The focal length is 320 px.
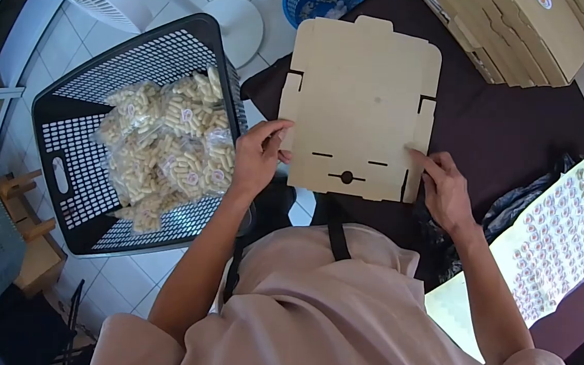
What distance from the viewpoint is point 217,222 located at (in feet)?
1.438

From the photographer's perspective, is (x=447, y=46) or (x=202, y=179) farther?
(x=202, y=179)

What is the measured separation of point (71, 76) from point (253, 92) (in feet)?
1.563

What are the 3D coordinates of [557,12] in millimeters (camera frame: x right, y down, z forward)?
(324, -219, 252)

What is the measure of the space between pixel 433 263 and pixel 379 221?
0.127 meters

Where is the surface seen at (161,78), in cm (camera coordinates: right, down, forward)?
(-36.0, -27.4, 77.7)

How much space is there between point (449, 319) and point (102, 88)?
3.300 ft

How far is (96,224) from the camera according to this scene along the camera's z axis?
0.764 meters

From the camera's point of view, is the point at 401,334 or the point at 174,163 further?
the point at 174,163

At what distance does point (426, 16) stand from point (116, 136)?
797 millimetres

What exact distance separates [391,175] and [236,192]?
0.848ft

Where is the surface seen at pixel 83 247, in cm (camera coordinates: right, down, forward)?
(-55.9, 16.9, 69.7)

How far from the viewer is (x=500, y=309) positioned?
0.342 m

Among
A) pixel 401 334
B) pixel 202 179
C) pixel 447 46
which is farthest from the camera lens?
pixel 202 179

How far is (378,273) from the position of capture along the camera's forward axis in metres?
0.389

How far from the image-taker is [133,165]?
2.456ft

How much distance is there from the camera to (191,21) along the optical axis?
0.524 m

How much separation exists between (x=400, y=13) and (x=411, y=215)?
1.151 feet

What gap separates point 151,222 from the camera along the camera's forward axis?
28.50 inches

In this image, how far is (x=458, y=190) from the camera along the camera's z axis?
441 mm

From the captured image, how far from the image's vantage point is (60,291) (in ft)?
5.600

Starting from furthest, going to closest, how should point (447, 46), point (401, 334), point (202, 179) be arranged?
point (202, 179)
point (447, 46)
point (401, 334)

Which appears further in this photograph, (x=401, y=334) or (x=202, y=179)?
(x=202, y=179)
